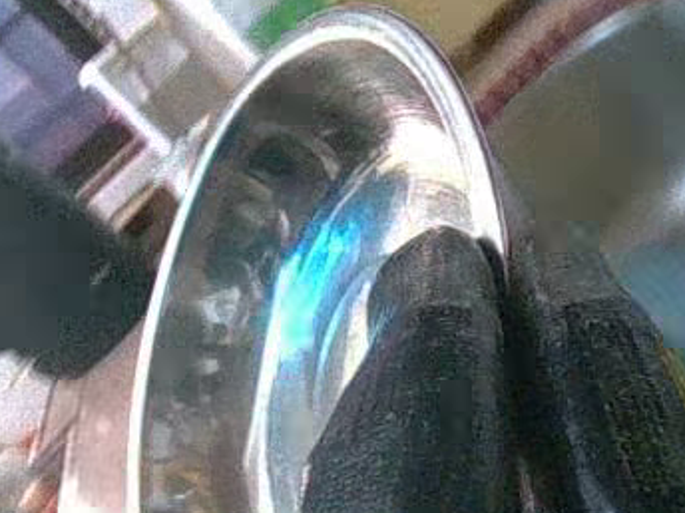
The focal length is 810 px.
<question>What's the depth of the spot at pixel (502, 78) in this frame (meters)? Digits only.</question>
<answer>0.52</answer>
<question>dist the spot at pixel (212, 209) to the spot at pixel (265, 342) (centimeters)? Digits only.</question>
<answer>4</answer>
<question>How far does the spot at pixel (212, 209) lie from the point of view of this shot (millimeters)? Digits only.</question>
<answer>210</answer>
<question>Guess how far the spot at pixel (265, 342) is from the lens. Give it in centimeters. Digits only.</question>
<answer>21</answer>
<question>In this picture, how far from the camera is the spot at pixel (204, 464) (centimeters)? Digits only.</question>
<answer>21</answer>
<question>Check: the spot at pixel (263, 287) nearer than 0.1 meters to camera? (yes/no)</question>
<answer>no</answer>
